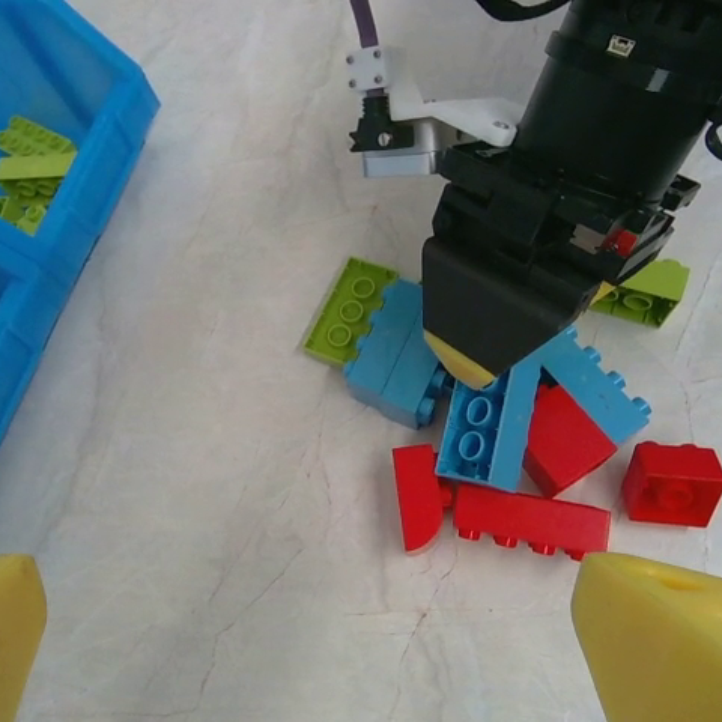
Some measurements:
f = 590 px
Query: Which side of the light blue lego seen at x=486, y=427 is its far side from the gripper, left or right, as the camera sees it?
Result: right
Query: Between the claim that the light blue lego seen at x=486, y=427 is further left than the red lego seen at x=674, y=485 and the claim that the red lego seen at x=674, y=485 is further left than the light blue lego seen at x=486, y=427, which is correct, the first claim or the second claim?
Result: the first claim
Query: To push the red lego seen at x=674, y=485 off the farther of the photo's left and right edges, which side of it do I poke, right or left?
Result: right
